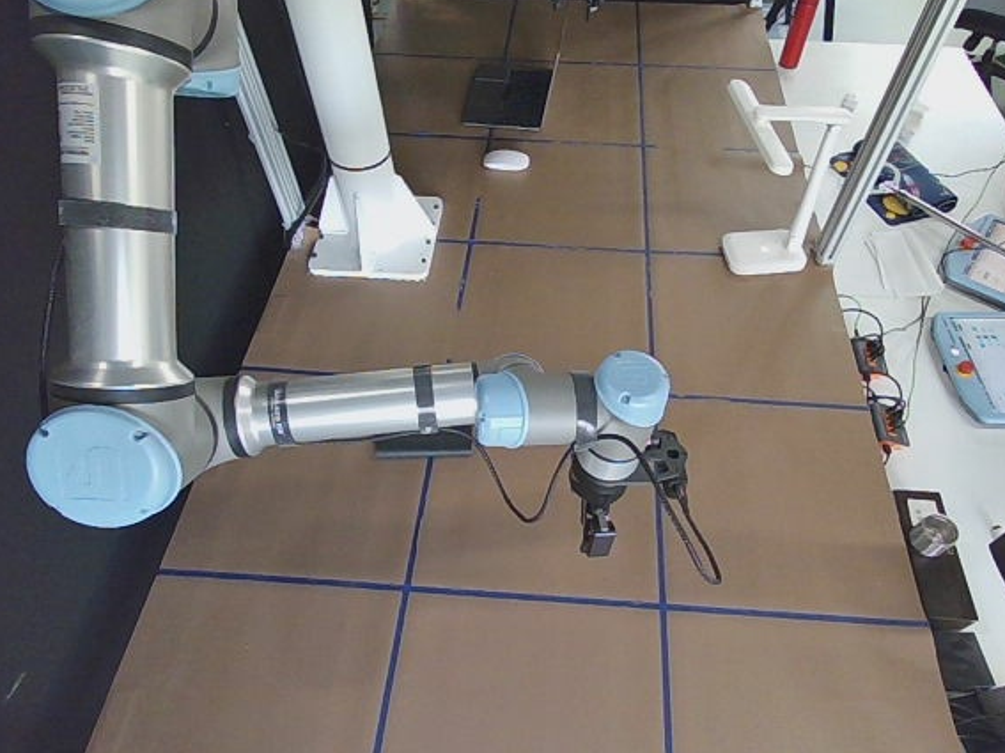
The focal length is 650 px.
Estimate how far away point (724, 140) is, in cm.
170.8
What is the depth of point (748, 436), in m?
1.187
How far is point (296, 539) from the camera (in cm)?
107.1
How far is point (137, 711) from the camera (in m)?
0.924
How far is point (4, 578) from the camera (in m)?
0.842
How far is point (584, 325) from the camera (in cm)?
134.2
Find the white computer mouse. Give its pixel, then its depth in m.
(506, 160), 1.630 m
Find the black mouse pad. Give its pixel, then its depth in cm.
(420, 443), 115.1 cm
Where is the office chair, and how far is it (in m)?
(1004, 29), 3.109 m
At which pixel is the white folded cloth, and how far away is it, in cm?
(899, 263), 158.4 cm
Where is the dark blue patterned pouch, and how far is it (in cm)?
(897, 170), 175.9 cm
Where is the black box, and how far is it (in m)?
(942, 582), 1.069 m
